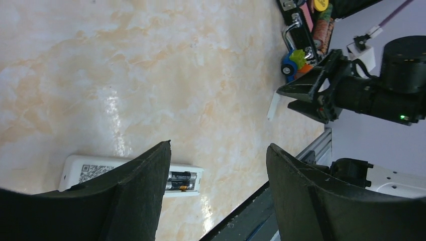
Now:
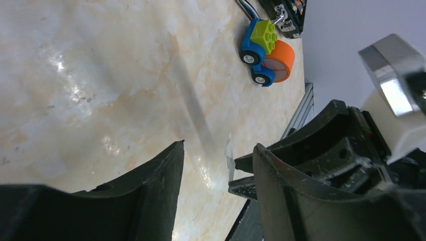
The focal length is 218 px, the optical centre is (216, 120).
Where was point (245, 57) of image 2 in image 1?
[284, 69]
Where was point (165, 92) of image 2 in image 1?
[243, 60]
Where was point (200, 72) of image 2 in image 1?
[259, 62]
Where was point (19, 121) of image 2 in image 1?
[198, 35]
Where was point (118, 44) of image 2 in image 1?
[232, 27]
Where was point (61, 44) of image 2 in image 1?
[216, 16]
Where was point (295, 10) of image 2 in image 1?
[318, 54]
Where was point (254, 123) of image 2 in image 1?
[284, 120]
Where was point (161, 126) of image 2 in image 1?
[238, 76]
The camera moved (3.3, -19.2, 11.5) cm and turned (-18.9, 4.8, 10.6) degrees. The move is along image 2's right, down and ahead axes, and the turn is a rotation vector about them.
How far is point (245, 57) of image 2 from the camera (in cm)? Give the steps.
In image 1: (284, 69)
Lens distortion: small
Corrected for the turn = (284, 69) rotated by (18.9, -4.8, -10.6) degrees = (254, -26)
Parallax in y = -26 - 57 = -83 px
Pixels from centre = -26 - 120 = -146 px
Depth = (focal length × move down - pixels from centre × move ahead) / parallax = (218 × (-19.2) - (-146) × 11.5) / (-83) = (-4185.6 - (-1679)) / (-83) = -2506.6 / (-83) = 30.2 cm
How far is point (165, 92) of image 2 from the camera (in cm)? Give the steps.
In image 1: (243, 60)
Lens distortion: small
Corrected for the turn = (243, 60) rotated by (18.9, -4.8, -10.6) degrees = (207, -31)
Parallax in y = -31 - 92 = -123 px
Pixels from centre = -31 - 120 = -151 px
Depth = (focal length × move down - pixels from centre × move ahead) / parallax = (218 × (-19.2) - (-151) × 11.5) / (-123) = (-4185.6 - (-1736.5)) / (-123) = -2449.1 / (-123) = 19.9 cm
